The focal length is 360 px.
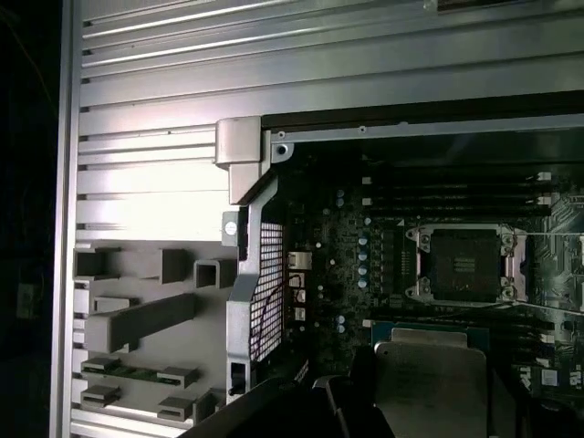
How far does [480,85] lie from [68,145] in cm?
47.5

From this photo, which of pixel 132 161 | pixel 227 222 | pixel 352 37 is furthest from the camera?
pixel 132 161

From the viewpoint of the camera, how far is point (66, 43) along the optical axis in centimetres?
46.1

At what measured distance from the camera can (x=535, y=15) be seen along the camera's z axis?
313mm

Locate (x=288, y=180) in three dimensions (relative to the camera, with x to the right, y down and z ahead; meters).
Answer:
(-0.001, -0.030, 0.241)

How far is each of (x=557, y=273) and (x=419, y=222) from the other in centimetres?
11.1

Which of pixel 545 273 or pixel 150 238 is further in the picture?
pixel 150 238

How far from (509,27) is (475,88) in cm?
5.9

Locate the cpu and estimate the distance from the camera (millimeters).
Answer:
(429, 383), 130 millimeters

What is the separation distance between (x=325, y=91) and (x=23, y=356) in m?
1.84

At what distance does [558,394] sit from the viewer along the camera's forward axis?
0.28 metres

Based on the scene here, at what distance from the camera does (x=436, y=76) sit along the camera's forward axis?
0.33 meters

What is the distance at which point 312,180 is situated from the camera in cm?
32.8

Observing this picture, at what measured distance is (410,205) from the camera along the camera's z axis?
1.026ft

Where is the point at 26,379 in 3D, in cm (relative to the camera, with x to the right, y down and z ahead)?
(-114.7, 66.5, 155.2)

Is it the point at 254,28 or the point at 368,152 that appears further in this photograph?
the point at 254,28

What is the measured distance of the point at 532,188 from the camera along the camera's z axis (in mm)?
289

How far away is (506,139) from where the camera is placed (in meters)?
0.20
